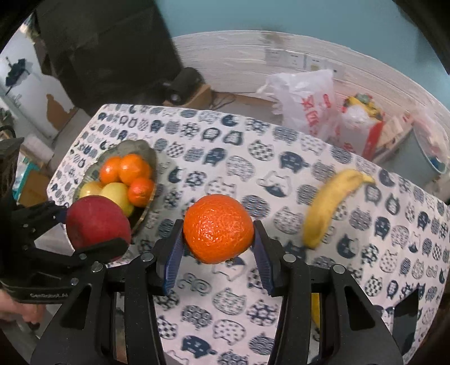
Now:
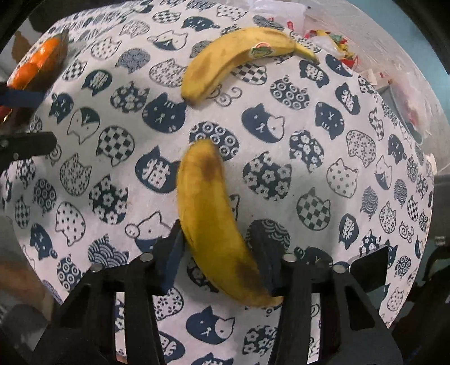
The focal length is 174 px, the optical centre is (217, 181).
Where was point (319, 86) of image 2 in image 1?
[376, 205]
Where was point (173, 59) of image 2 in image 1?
[287, 206]
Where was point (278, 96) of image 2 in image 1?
[354, 224]
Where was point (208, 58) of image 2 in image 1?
[322, 219]
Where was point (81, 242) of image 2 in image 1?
[242, 340]
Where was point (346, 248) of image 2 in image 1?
[391, 299]
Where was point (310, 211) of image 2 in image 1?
[371, 287]
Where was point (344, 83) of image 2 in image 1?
[390, 193]
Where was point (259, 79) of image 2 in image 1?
[343, 214]
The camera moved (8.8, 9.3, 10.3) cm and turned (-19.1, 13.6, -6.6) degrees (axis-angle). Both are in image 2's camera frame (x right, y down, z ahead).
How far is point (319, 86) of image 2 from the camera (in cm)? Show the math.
Match in image 1: (376, 205)
Lens distortion: too large to triangulate
Estimated depth ≈ 14.4 cm
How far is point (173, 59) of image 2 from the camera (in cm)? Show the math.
Match in image 1: (287, 206)
Lens distortion: too large to triangulate
Estimated depth ≈ 14.6 cm
